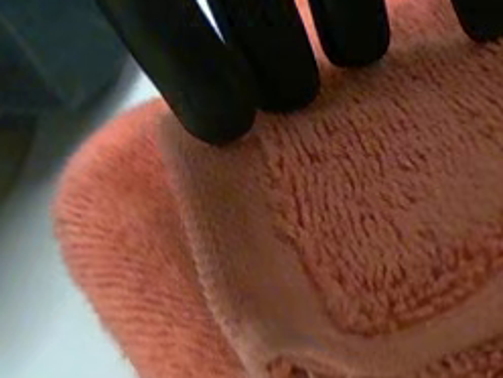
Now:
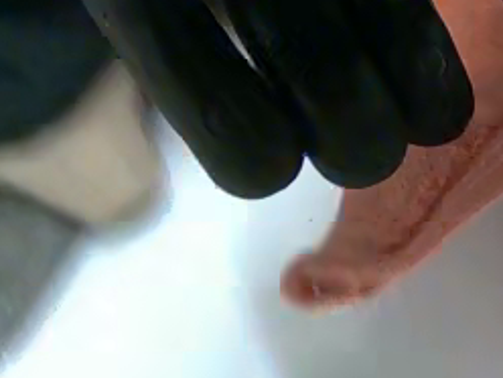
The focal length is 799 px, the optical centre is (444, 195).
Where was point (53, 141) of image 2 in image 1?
out of view
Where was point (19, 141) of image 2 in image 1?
out of view
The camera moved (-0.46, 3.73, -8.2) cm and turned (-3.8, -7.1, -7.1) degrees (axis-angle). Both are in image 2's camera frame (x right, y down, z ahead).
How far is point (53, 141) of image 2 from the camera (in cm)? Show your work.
Same point in image 1: out of view, so can't triangulate
Estimated depth ≈ 26.9 cm
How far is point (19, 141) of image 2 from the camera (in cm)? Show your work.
Same point in image 1: out of view, so can't triangulate
Estimated depth ≈ 26.4 cm
